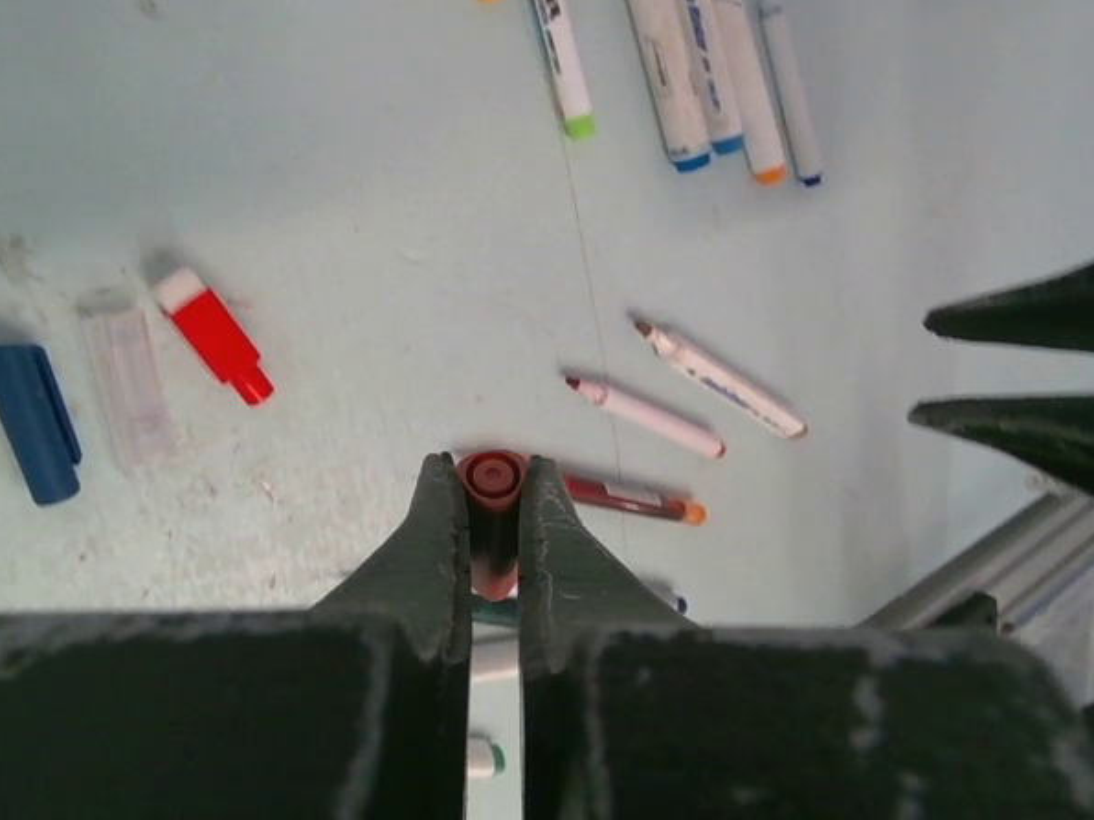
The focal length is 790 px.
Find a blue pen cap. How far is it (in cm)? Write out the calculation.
Location: (11, 365)
Endpoints: (5, 345), (68, 497)
Span in the image = √((68 - 5)² + (497 - 345)²) = 165 px
Physical span ≈ 4.0 cm
Distance = focal length × physical span / span in the image = 790 × 4.0 / 165 = 19.2 cm
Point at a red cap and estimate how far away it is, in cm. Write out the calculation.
Location: (200, 316)
Endpoints: (171, 277), (264, 400)
Span in the image = √((264 - 171)² + (400 - 277)²) = 154 px
Physical span ≈ 4.0 cm
Distance = focal length × physical span / span in the image = 790 × 4.0 / 154 = 20.5 cm
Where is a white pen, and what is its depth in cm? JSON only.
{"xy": [676, 351], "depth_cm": 30.2}
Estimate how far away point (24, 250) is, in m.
0.189
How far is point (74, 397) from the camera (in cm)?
20.0
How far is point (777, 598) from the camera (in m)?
0.378
